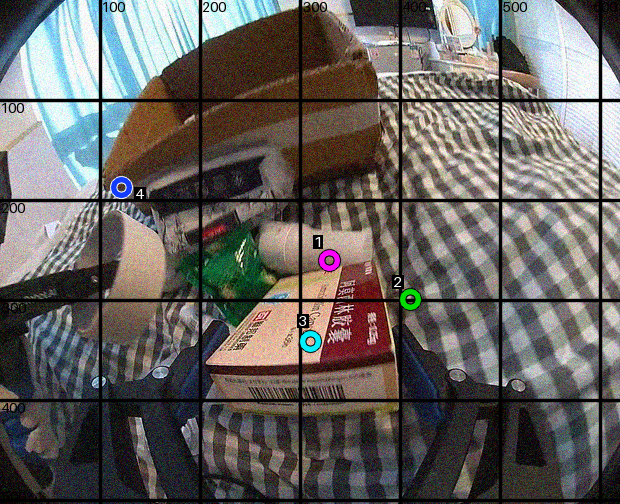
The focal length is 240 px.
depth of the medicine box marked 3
Around 8.6 cm
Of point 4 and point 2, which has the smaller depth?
Point 2
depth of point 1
Around 18.3 cm
